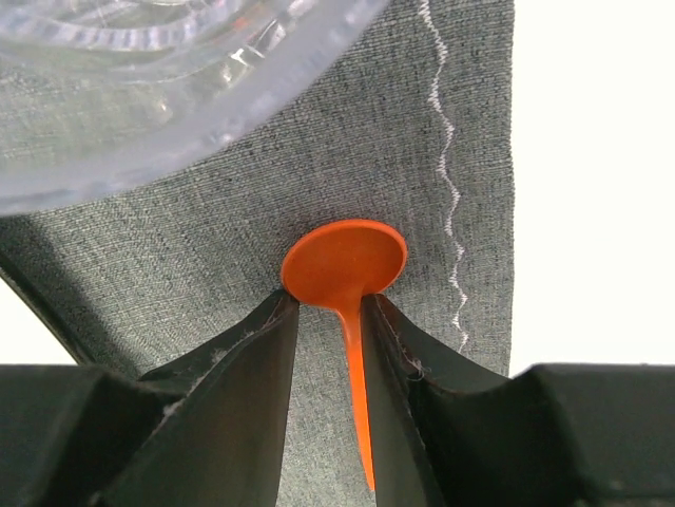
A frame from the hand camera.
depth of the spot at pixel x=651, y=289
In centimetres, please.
Approximately 17.2 cm.
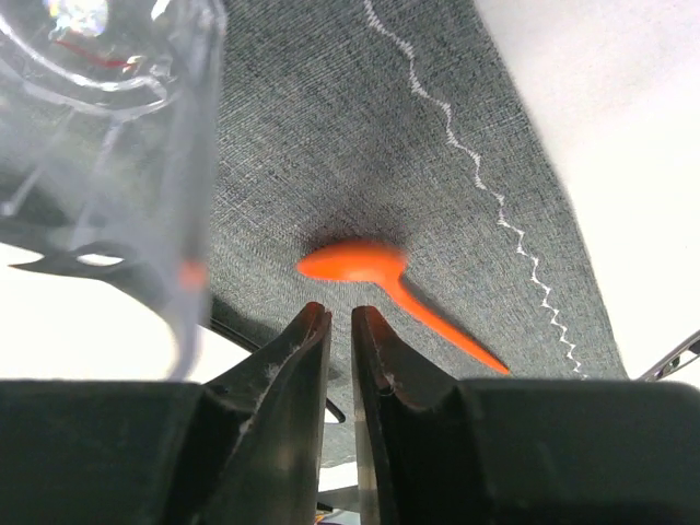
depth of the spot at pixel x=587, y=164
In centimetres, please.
Approximately 14.5 cm.
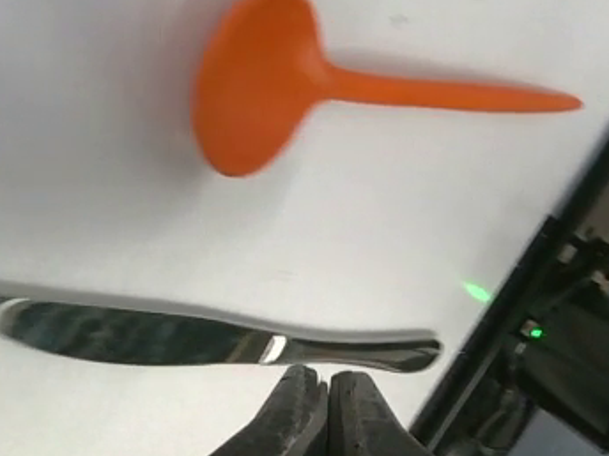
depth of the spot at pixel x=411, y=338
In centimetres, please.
Approximately 26.7 cm.
